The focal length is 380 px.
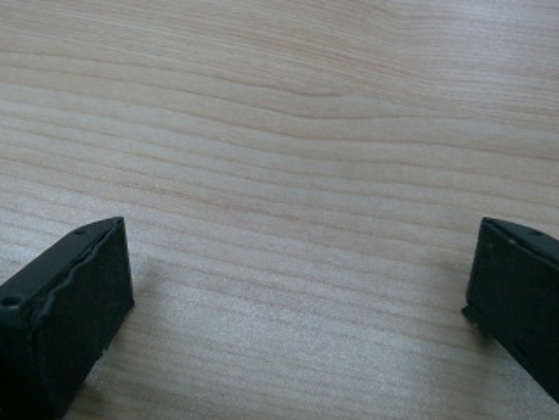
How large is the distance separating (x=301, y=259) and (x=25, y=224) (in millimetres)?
78

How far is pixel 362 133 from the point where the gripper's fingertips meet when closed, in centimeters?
3.8

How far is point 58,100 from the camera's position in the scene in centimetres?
12.6

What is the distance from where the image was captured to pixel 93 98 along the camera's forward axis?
0.415ft

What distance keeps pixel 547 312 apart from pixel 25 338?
84mm

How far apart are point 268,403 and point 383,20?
14.0 cm

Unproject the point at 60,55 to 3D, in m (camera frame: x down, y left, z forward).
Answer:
(-0.057, 0.081, 0.136)

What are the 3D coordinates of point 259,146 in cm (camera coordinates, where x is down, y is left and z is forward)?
(-2.0, 0.6, 11.9)

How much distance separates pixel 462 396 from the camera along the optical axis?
0.087 metres

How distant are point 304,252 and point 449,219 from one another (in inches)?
1.67

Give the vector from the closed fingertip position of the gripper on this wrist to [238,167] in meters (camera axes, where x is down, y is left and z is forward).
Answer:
(-0.019, 0.017, 0.002)

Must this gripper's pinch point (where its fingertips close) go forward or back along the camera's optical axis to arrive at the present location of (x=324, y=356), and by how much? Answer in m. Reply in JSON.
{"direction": "back", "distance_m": 0.022}

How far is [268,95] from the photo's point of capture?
12.8 centimetres

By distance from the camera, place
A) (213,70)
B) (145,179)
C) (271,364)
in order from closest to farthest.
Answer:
(271,364), (145,179), (213,70)

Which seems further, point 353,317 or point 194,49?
point 194,49

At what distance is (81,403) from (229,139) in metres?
0.080

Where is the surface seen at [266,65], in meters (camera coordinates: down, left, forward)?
(-0.051, 0.005, 0.135)

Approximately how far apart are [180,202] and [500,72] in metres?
0.119

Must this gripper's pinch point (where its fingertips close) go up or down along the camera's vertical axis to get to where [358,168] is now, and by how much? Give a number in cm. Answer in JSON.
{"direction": "up", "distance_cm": 1.9}

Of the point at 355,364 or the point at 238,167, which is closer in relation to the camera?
the point at 355,364

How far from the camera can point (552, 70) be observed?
137 millimetres

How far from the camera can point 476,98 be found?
130mm

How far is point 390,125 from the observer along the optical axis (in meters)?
0.124

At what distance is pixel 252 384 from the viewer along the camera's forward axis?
0.087 meters

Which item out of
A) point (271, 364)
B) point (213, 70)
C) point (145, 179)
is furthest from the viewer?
point (213, 70)

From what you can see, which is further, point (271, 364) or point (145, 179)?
point (145, 179)

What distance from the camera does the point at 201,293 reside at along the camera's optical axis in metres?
0.096
